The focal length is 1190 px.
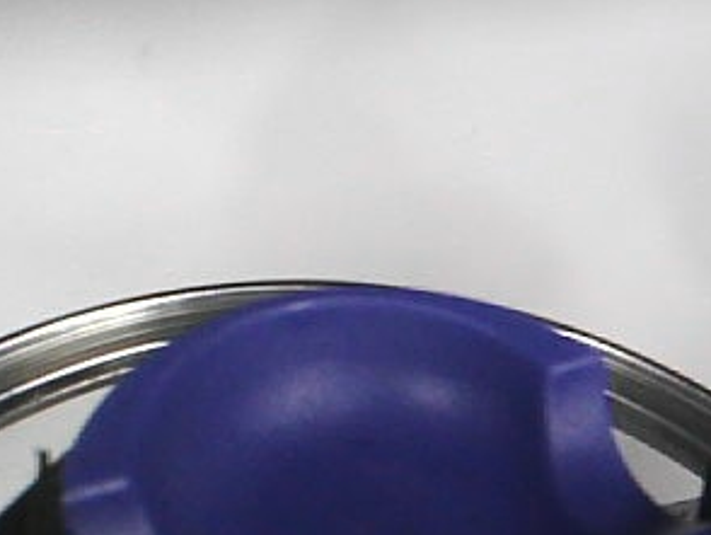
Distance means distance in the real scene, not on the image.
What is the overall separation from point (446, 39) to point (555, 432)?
25.6 centimetres

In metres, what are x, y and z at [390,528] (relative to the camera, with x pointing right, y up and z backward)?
(0.003, -0.025, -0.115)

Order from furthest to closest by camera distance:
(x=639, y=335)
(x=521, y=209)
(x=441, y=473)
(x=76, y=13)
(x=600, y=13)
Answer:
1. (x=639, y=335)
2. (x=521, y=209)
3. (x=600, y=13)
4. (x=76, y=13)
5. (x=441, y=473)

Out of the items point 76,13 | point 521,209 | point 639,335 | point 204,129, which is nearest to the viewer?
point 76,13

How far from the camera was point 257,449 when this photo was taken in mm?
119

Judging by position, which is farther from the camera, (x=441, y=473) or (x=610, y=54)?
(x=610, y=54)

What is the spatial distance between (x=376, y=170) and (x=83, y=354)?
0.648 feet

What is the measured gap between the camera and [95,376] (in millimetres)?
186

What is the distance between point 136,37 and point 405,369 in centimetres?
22.5

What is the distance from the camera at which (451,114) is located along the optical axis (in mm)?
373

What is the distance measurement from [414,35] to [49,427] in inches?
6.65

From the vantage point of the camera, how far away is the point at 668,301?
0.444 metres

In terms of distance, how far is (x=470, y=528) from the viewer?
11.5 centimetres

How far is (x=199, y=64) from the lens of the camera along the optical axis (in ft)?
1.105

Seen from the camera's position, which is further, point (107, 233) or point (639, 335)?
point (639, 335)

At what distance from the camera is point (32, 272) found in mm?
353

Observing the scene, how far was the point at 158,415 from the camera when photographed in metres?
0.114

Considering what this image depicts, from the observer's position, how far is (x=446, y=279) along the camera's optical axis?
404 mm

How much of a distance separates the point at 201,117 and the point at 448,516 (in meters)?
0.245

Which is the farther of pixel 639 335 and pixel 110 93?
pixel 639 335

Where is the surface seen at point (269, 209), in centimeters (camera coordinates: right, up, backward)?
(-2.6, 1.8, -36.8)

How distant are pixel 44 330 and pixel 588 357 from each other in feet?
0.317

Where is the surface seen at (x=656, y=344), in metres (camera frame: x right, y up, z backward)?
(0.115, -0.030, -0.454)
